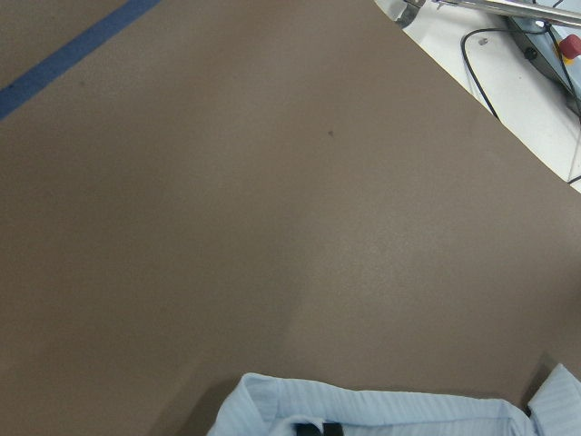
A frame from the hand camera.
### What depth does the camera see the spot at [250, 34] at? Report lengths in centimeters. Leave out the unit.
24.2

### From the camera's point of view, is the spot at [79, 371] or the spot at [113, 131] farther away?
spot at [113, 131]

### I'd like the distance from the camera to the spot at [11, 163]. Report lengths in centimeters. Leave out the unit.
17.0

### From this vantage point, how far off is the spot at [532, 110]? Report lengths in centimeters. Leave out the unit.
52.2

